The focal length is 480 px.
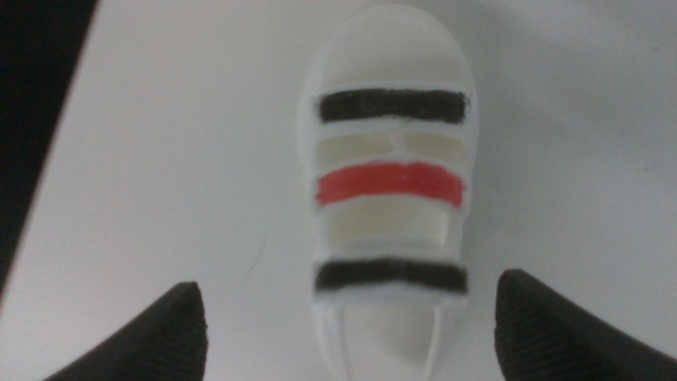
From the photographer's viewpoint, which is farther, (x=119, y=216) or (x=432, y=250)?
(x=119, y=216)

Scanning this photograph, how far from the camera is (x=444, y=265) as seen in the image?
0.372 feet

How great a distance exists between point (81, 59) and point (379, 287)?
0.128m

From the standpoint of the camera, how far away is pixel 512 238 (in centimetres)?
16.6

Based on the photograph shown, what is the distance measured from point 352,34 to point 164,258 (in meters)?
0.105

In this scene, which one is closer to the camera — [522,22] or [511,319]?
[511,319]

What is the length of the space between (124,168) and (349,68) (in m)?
0.095

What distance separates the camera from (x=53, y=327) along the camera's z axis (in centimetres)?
18.1

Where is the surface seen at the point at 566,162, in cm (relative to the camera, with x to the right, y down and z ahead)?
(7.4, -1.0, 16.1)

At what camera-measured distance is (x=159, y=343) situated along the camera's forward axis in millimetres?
91

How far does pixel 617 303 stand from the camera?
16.9cm

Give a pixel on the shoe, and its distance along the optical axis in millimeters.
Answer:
(389, 181), 115 millimeters

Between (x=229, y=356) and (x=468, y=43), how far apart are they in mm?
139

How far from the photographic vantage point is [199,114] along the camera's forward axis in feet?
0.536

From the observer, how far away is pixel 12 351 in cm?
18.4

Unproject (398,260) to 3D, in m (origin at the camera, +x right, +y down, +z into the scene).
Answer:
(0.013, 0.016, 0.111)

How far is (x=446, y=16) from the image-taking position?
15.4 cm

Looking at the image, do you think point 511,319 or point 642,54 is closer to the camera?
point 511,319
